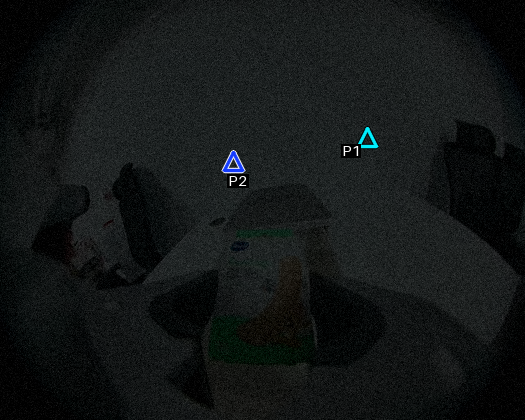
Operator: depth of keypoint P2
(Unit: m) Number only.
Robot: 0.496
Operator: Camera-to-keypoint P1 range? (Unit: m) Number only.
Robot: 0.383
